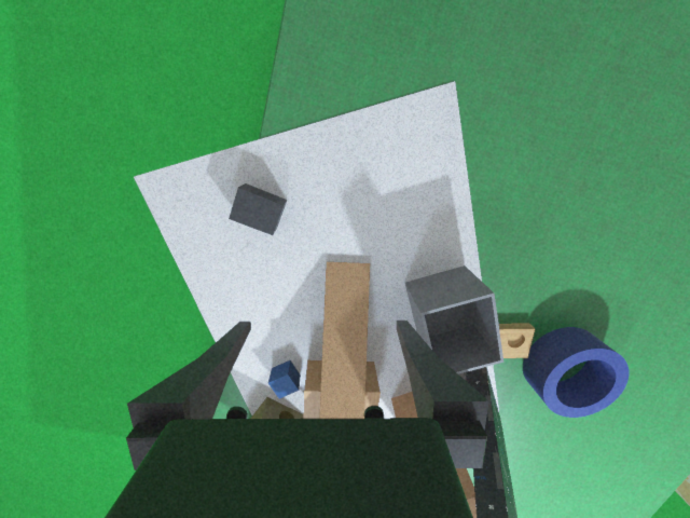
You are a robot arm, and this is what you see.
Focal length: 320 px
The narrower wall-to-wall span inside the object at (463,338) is 7 cm.
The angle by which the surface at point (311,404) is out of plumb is 90 deg.
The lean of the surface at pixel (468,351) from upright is 0 deg.
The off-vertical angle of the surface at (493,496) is 0 deg.
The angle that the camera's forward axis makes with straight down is 21 deg.
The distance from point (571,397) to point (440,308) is 28 cm.
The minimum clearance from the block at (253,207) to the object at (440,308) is 17 cm.
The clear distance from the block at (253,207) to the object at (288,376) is 18 cm.
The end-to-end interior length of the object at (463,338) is 8 cm.
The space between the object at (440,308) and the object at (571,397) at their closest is 9 cm.
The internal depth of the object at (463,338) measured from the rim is 7 cm.
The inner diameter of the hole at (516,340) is 2 cm.
